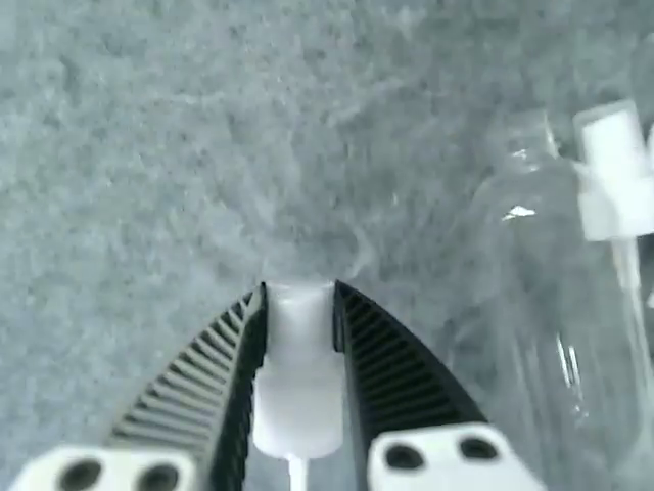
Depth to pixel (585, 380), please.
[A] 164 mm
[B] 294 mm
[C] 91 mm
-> [A]
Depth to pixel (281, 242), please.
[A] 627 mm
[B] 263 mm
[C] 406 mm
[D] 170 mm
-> [D]
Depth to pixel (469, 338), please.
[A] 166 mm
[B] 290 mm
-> [A]
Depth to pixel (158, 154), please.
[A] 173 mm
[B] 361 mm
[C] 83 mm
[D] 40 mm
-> [A]
